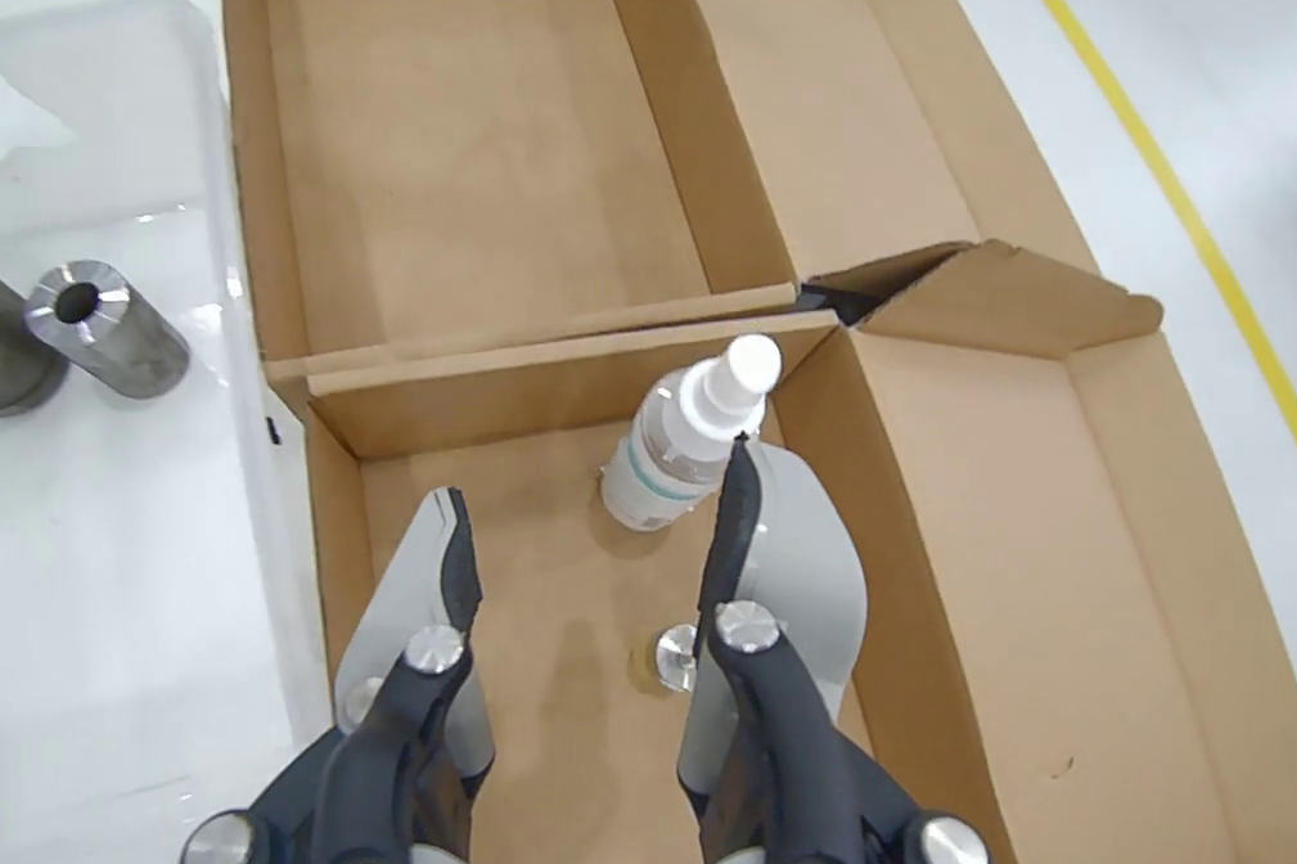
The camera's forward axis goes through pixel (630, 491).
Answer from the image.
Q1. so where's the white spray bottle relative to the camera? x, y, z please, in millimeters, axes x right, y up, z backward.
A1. 19, 14, -191

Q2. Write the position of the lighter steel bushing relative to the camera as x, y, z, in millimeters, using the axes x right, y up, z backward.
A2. -197, 62, -227

